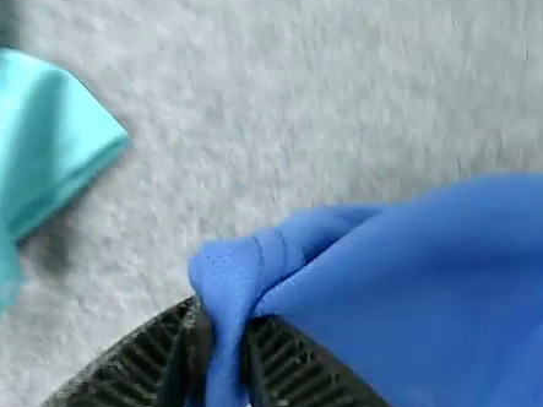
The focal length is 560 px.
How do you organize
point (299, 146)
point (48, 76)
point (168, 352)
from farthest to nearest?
point (299, 146) → point (48, 76) → point (168, 352)

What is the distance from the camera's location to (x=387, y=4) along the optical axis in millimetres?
305

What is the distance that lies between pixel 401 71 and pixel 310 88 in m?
0.05

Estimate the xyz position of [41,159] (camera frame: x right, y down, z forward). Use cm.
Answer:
(-10.6, -2.0, 25.3)

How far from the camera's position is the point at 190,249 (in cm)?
28.7

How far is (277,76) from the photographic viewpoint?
297 mm

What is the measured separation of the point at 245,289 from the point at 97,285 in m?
0.17

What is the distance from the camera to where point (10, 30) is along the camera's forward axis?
281 mm

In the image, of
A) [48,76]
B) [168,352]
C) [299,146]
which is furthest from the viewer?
[299,146]

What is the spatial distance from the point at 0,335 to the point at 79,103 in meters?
0.12

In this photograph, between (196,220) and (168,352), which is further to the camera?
(196,220)

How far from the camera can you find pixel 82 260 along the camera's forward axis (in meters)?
0.28

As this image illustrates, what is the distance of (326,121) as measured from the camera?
299 millimetres

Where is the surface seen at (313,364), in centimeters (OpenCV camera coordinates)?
(0.8, 3.1, 10.8)

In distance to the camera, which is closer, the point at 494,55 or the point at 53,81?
the point at 53,81

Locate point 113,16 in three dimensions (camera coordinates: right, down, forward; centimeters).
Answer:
(-8.2, -9.7, 28.9)

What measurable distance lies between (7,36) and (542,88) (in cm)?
28.2

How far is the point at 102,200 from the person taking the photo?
0.932 feet

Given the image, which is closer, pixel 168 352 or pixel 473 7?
pixel 168 352

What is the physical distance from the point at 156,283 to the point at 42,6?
0.505ft

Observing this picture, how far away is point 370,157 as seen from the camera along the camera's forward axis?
300 mm

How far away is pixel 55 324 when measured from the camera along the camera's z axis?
279 mm

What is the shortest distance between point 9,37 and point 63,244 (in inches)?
4.28
